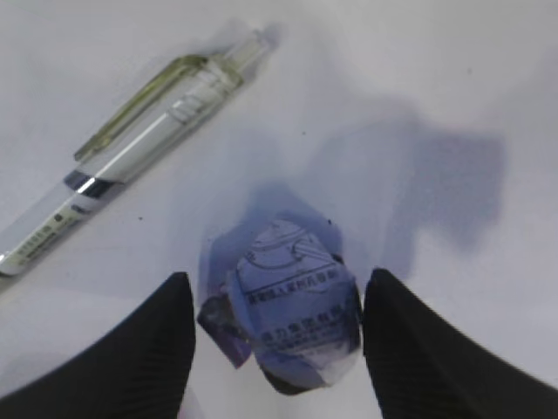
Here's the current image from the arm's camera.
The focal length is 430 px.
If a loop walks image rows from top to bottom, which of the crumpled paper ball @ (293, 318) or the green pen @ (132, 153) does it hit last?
The crumpled paper ball
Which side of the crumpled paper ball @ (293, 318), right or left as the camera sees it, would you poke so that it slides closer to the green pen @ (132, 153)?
Right
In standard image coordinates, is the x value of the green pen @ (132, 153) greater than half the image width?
No
